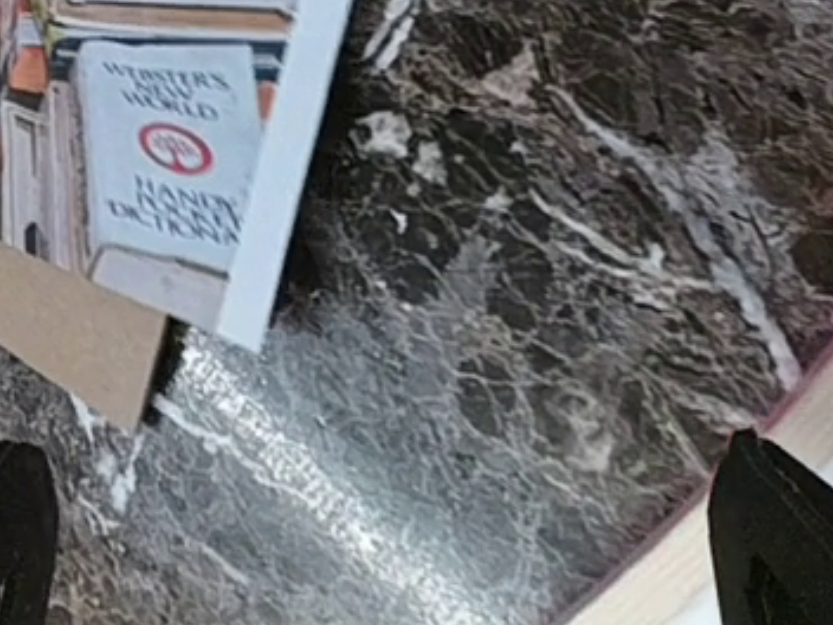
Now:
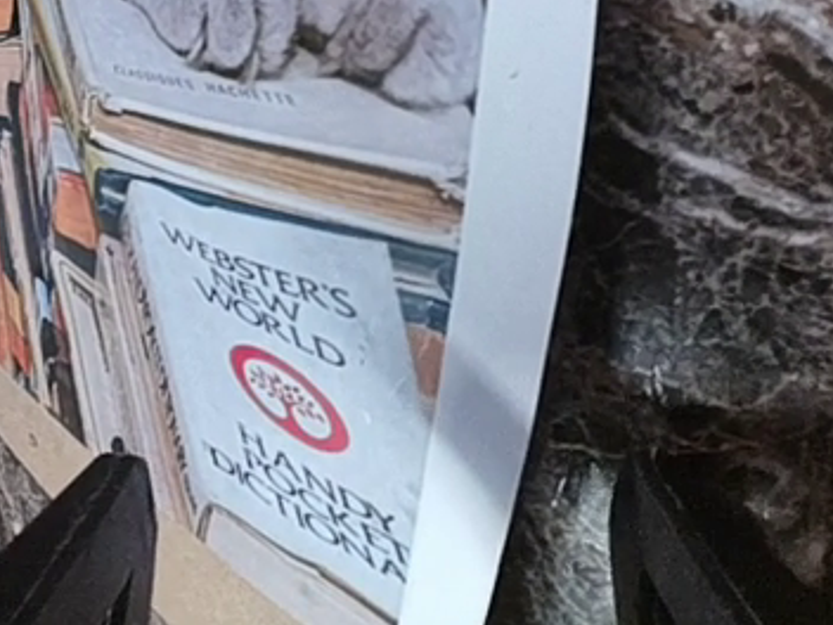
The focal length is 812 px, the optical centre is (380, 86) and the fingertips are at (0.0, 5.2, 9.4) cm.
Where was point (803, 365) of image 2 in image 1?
[611, 340]
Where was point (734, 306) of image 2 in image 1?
[579, 303]
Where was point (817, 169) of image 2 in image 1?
[636, 239]
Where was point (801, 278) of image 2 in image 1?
[617, 293]
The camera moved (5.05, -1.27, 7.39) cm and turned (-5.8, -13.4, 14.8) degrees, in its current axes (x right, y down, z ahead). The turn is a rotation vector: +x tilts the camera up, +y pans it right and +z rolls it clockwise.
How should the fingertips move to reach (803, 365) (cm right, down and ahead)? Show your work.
Same point in image 1: (611, 340)
Lens distortion: too large to triangulate
Depth by eye ≈ 8.3 cm
Right of the camera ≈ 5.0 cm
Down from the camera ≈ 3.3 cm
From the fingertips = (right, down, depth) - fingertips = (5.0, 3.3, 8.3) - (0.0, 5.2, 9.4) = (5.0, -1.9, -1.1) cm
Between the fingers? no
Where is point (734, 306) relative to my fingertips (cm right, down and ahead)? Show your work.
Same point in image 1: (579, 303)
Lens distortion: large, but it mostly cancels out here
With the camera's turn undone = (579, 303) rotated by (5.8, 13.4, -14.8) degrees = (833, 147)
Parallax in y = 147 - 306 = -159 px
Pixels from centre = 147 - 86 = 61 px
Depth = (focal length × move down - pixels from centre × move ahead) / parallax = (812 × (-1.27) - 61 × 7.39) / (-159) = (-1031.24 - 450.79) / (-159) = -1482.03 / (-159) = 9.3 cm
Right of the camera ≈ 4.5 cm
Down from the camera ≈ 2.8 cm
From the fingertips = (right, down, depth) - fingertips = (4.5, 2.8, 9.3) - (0.0, 5.2, 9.4) = (4.5, -2.4, -0.1) cm
Between the fingers? no
